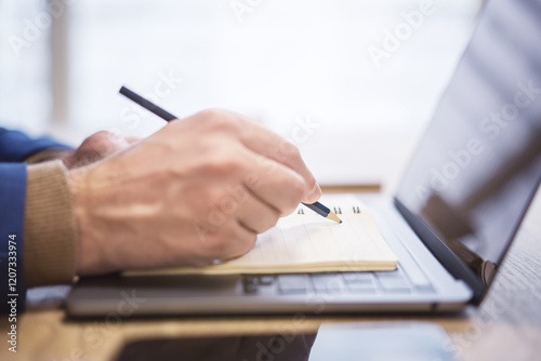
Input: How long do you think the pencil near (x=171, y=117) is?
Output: 7.0 inches
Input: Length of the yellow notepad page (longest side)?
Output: 6.5 inches
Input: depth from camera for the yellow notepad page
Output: 19.4 inches
